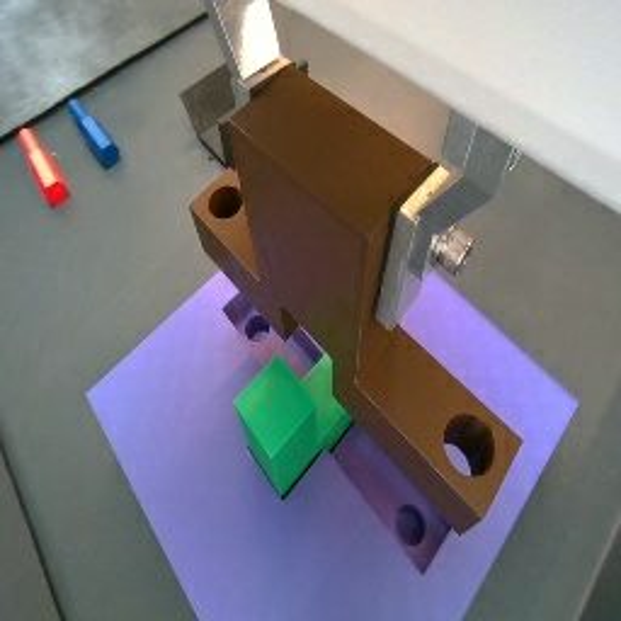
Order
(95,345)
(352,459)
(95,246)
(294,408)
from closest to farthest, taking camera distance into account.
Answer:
(294,408) → (352,459) → (95,345) → (95,246)

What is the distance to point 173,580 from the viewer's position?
25.6 cm

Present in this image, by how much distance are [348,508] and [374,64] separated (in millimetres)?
439

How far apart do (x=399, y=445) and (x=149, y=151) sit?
1.307 feet

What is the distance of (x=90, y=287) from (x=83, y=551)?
0.595 ft

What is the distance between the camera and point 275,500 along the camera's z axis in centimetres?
22.3

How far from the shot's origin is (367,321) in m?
0.144

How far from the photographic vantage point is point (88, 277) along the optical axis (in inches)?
14.46

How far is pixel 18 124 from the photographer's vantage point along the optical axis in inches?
18.20

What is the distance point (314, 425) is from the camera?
0.664 ft

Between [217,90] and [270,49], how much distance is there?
335 millimetres

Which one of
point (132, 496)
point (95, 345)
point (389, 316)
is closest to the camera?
point (389, 316)

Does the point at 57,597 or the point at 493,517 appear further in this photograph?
the point at 57,597

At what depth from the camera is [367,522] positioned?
0.709ft

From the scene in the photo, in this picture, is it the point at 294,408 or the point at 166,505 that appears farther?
the point at 166,505

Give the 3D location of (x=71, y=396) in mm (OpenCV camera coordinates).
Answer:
(-194, 52, 315)

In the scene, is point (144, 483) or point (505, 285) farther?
point (505, 285)

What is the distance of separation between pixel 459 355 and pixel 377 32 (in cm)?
21.6

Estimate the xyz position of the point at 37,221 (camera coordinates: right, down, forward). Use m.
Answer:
(-0.283, -0.073, 0.401)

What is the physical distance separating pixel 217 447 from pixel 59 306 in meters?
0.221

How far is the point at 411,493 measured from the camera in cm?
24.1

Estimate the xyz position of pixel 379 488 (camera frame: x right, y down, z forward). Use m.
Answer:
(0.049, 0.085, 0.244)

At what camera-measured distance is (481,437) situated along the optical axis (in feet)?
0.550
